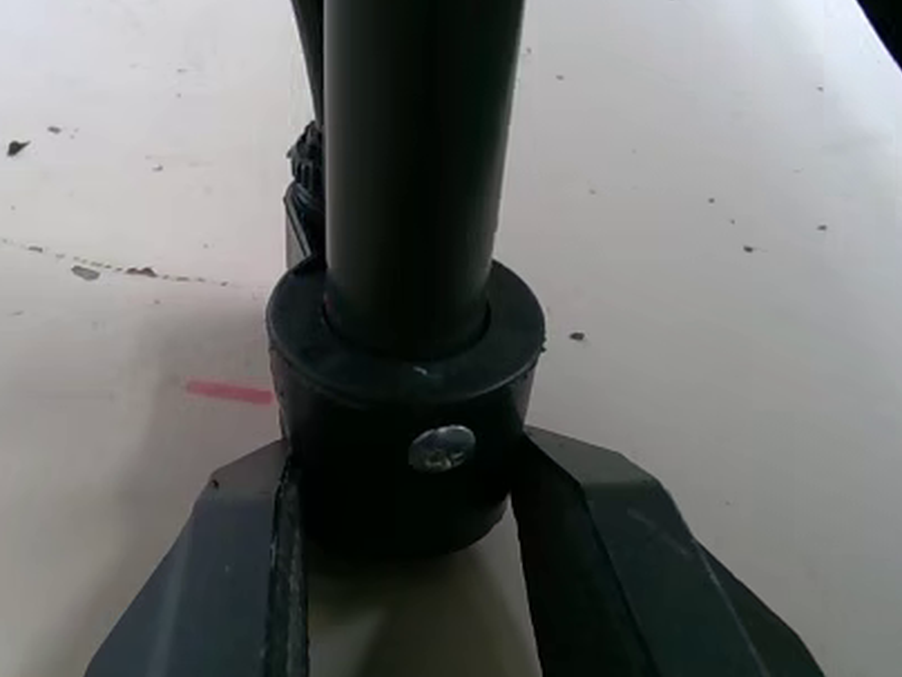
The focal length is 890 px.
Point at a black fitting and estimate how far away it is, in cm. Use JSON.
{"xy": [400, 443], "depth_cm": 8.2}
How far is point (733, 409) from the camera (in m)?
0.12
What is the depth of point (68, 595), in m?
0.10
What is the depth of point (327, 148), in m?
0.07
